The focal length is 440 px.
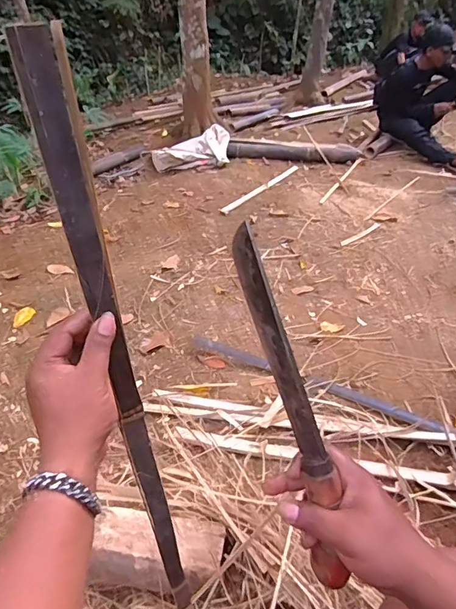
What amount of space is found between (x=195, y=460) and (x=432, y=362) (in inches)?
35.25

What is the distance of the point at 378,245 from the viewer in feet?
6.902

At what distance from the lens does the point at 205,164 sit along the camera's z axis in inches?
111.12

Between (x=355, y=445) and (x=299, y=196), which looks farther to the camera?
(x=299, y=196)

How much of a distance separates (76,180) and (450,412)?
1.353m

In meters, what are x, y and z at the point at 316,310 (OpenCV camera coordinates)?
(0.334, 0.022, 1.679)

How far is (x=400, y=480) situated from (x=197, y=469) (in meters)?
0.507

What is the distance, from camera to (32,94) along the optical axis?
0.931 feet

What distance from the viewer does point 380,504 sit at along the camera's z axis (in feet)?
1.250

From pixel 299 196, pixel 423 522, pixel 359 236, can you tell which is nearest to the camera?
pixel 423 522

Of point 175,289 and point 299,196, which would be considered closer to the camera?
point 175,289

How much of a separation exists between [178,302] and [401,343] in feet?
2.659

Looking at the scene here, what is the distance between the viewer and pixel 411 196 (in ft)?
8.385

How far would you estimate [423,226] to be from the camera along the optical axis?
2.278 meters

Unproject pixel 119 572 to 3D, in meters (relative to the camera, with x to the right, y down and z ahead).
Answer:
(-0.200, 0.492, 0.826)

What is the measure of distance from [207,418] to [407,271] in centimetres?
121.0

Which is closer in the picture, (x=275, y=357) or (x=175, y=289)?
(x=275, y=357)

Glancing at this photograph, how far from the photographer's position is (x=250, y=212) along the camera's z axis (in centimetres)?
236.0

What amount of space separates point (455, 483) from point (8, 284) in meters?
1.665

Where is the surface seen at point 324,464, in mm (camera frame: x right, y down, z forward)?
(83, 138, 391)

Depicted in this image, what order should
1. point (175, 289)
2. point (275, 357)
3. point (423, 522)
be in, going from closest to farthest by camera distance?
point (275, 357)
point (423, 522)
point (175, 289)

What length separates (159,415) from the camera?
1.221 metres

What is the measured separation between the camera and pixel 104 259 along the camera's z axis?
370 mm
